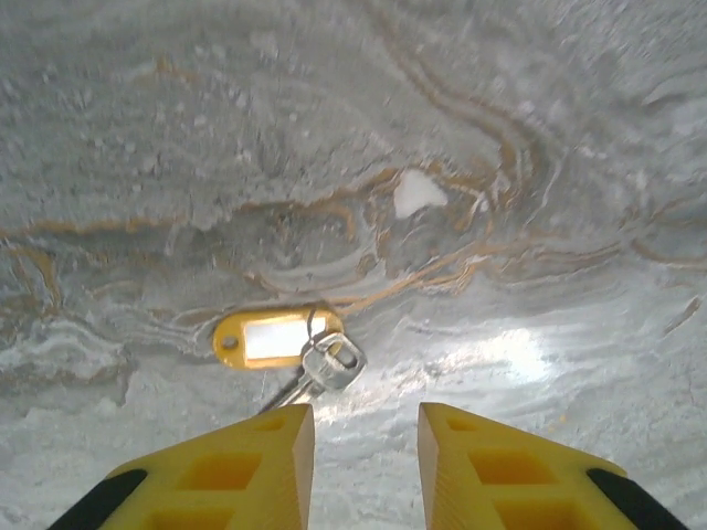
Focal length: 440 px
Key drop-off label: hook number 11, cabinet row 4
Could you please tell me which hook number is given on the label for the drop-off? Hook number 11
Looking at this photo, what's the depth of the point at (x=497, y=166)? 174mm
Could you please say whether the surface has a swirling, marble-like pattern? Yes, it does.
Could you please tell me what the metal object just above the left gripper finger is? It is a silver key on a ring.
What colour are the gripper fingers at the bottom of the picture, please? Yellow
